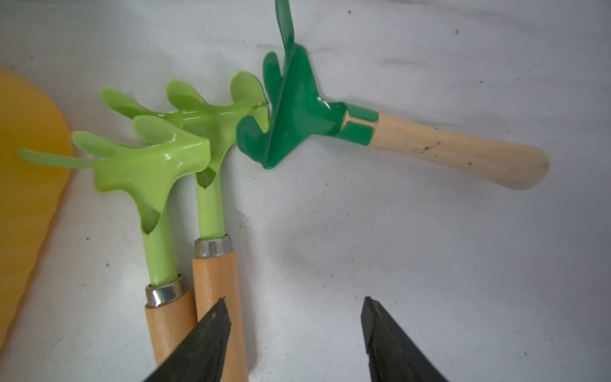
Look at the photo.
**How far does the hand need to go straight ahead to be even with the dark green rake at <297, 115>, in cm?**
The axial distance from the jaws to the dark green rake at <297, 115> is 6.3 centimeters.

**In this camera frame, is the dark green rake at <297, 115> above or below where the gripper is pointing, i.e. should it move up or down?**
For pointing at the dark green rake at <297, 115>, the required shift in the wrist image is up.

